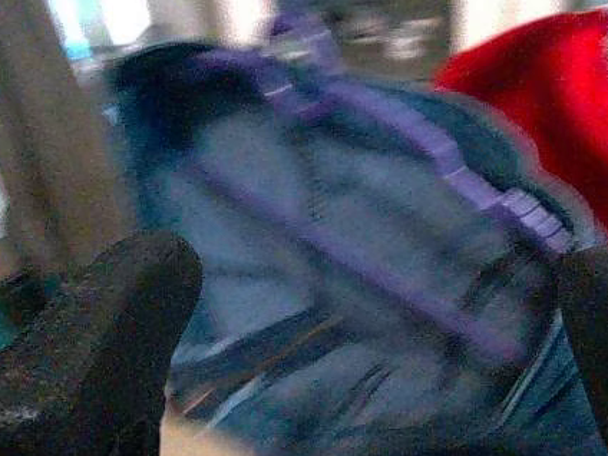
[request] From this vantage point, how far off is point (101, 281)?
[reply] Close to 78 mm.
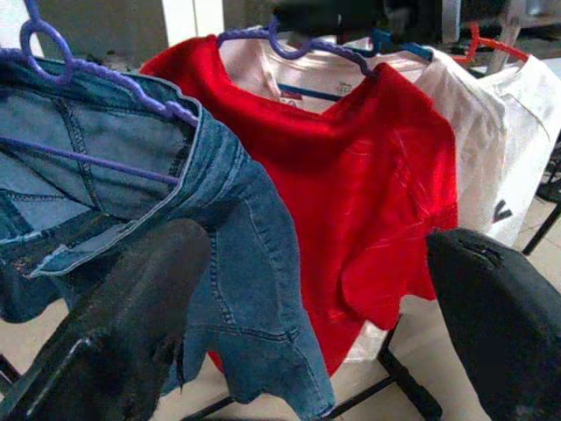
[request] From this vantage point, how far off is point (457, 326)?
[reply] Close to 87 mm.
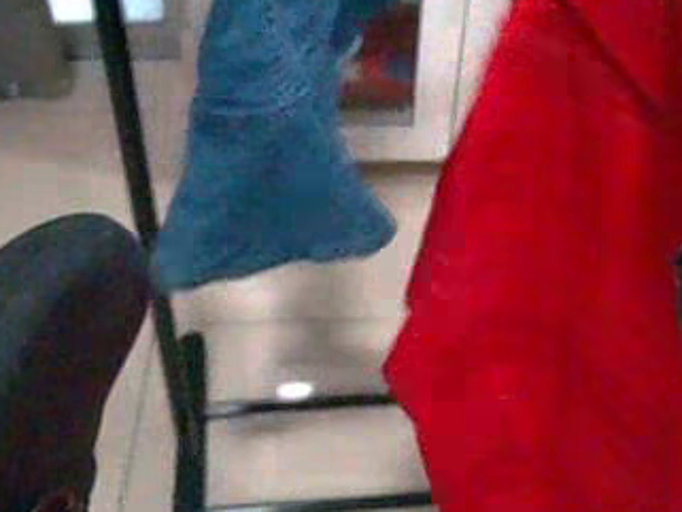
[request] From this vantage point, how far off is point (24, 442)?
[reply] Close to 71 mm.
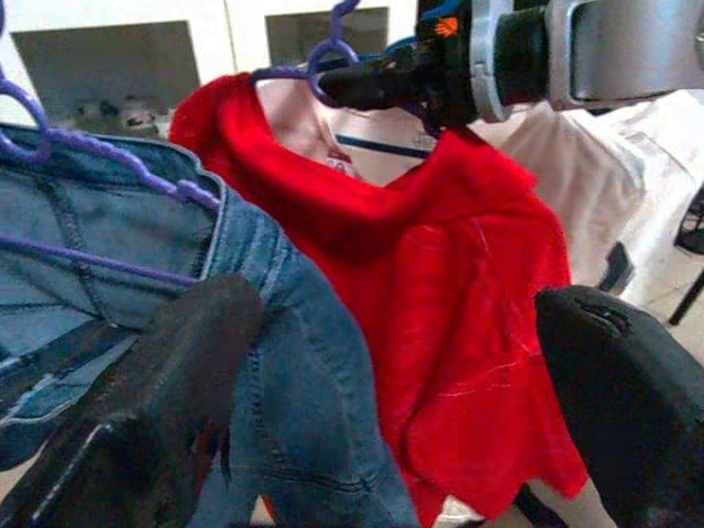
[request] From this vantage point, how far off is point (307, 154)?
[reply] Close to 397 mm.
